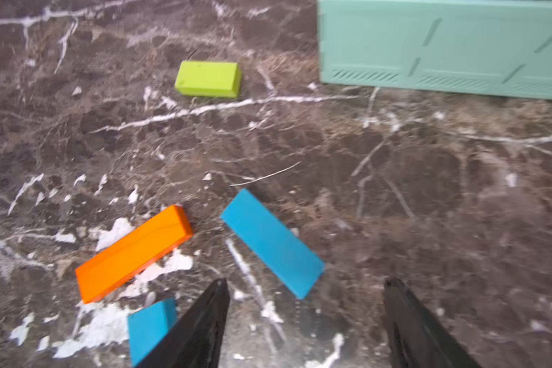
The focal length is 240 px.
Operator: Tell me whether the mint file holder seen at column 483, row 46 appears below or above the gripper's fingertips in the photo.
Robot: Above.
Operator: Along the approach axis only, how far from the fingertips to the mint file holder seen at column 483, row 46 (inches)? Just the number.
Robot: 5.2
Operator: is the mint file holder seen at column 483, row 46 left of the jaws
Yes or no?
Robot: No.
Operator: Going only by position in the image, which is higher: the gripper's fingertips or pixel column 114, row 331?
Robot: The gripper's fingertips.
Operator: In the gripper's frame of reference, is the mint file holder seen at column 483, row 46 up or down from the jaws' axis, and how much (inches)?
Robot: up 3.0
